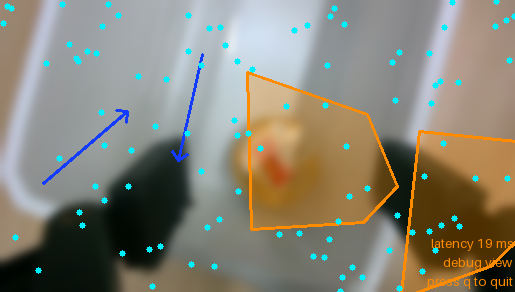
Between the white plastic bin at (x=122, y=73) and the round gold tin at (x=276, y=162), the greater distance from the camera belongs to the round gold tin.
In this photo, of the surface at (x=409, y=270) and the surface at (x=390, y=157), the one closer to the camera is the surface at (x=390, y=157).
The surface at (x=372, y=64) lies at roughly 23cm from the camera.
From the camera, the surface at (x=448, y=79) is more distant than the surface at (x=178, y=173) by 14cm.
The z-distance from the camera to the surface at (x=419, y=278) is 23cm.
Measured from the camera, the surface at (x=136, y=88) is 21cm away.
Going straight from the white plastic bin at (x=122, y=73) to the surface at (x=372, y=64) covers 21cm.
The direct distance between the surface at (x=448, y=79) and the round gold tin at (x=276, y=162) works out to 17cm.
